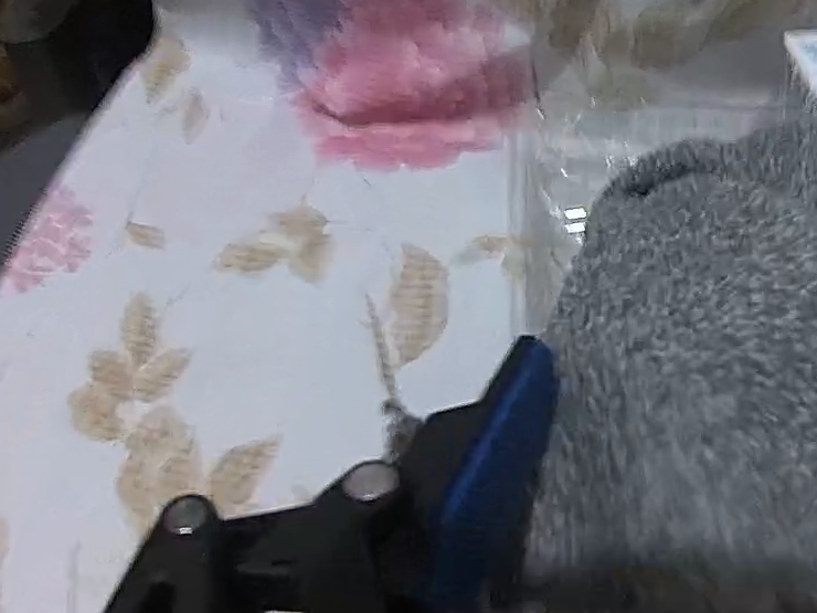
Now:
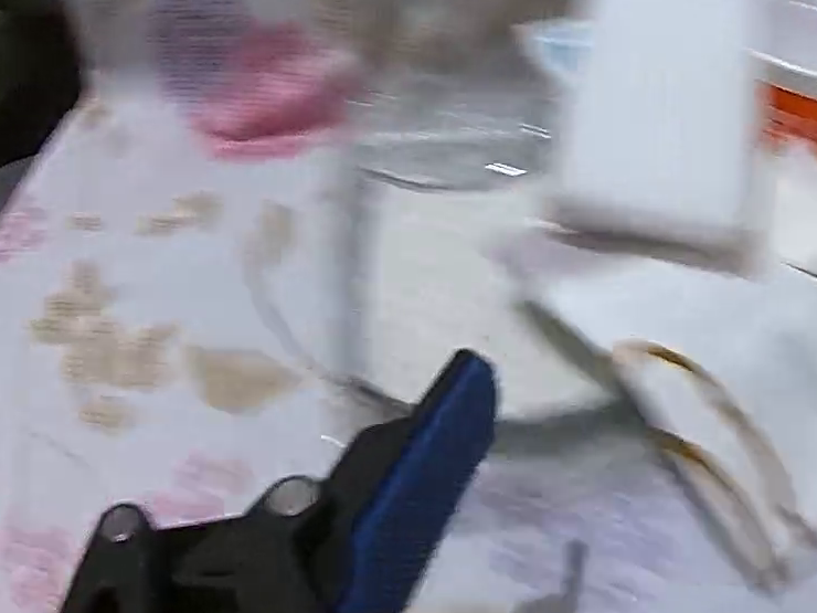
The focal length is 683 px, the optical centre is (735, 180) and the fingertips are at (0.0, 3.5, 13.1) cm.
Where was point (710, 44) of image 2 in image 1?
out of view
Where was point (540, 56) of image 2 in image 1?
[814, 86]
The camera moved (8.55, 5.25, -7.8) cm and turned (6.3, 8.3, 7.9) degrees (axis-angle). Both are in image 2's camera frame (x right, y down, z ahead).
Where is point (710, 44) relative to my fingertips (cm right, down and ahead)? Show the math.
In image 1: out of view, so can't triangulate
Depth ≈ 24.6 cm
Right of the camera = (x - centre x) * depth / focal length = (710 - 735) * 24.6 / 683 = -0.9 cm
Down from the camera = (y - centre y) * depth / focal length = (44 - 180) * 24.6 / 683 = -4.9 cm
From the fingertips = (right, down, depth) - fingertips = (-0.9, -4.9, 24.6) - (0.0, 3.5, 13.1) = (-0.9, -8.4, 11.5) cm
If I closed now, would that point be between the fingertips? no
